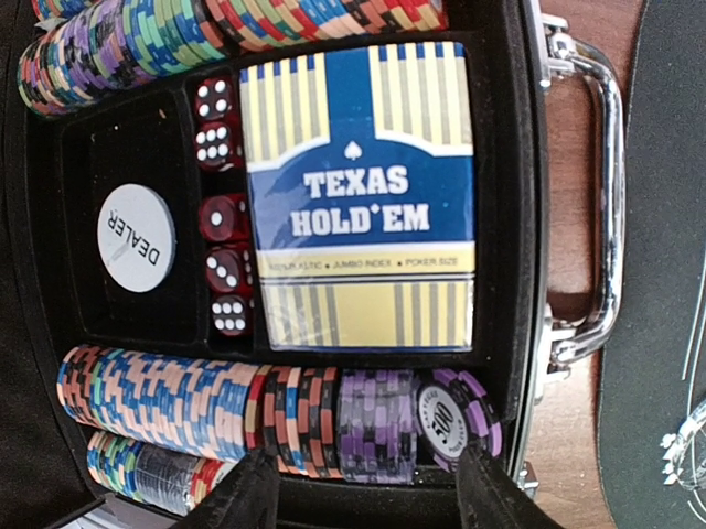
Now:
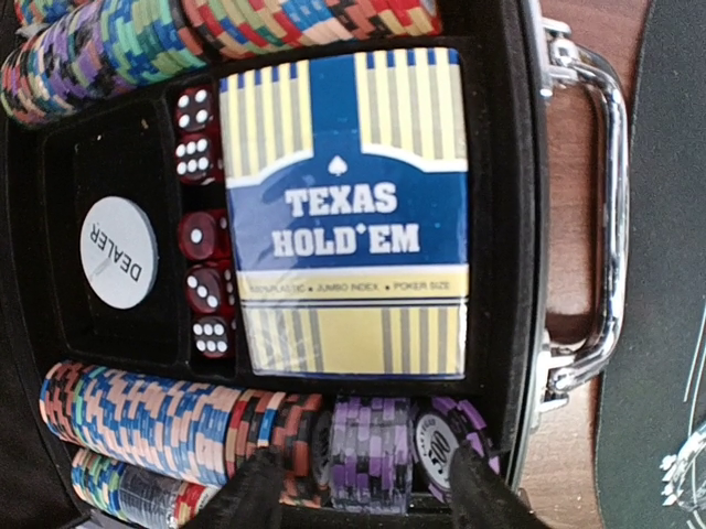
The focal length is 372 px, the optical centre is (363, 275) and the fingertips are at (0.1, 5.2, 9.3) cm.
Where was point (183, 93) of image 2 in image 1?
[202, 83]
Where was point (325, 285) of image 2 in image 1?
[341, 262]
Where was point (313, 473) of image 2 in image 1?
[335, 441]
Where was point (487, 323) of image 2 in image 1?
[492, 297]
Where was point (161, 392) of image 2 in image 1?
[180, 370]
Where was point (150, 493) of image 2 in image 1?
[166, 472]
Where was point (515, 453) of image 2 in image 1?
[520, 426]
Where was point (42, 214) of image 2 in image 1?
[60, 201]
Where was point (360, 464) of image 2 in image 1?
[367, 434]
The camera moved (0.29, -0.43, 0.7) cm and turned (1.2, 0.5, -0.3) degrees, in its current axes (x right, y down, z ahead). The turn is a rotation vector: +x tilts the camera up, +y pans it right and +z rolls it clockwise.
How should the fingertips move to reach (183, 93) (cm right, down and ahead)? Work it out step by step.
In image 1: (202, 83)
Lens distortion: too large to triangulate
Depth ≈ 10.1 cm
Right of the camera ≈ -5.8 cm
Down from the camera ≈ -5.9 cm
From the fingertips = (right, down, depth) - fingertips = (-5.8, -5.9, 10.1) - (0.1, 5.2, 9.3) = (-5.9, -11.1, 0.8) cm
Would closing now pinch that exact spot? no
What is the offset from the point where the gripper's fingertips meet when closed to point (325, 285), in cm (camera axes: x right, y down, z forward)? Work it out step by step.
In image 1: (341, 262)
Lens distortion: small
Corrected for the turn = (341, 262) rotated by (-1.2, -0.5, 0.3) degrees = (338, 270)
Shift in y = 270 - 285 = -15 px
Pixels from centre = 270 - 275 = -5 px
Depth = (focal length · move down - pixels from centre · move ahead) / shift = (372 · (-0.43) - (-5) · 0.7) / (-15) = (-159.96 - (-3.5)) / (-15) = -156.46 / (-15) = 10.4 cm
Right of the camera = (x - centre x) · depth / focal length = (325 - 363) · 10.4 / 372 = -1.1 cm
Down from the camera = (y - centre y) · depth / focal length = (285 - 275) · 10.4 / 372 = 0.3 cm
From the fingertips = (right, down, depth) - fingertips = (-1.1, 0.3, 10.4) - (0.1, 5.2, 9.3) = (-1.2, -4.9, 1.1) cm
Would closing now pinch that exact spot? no
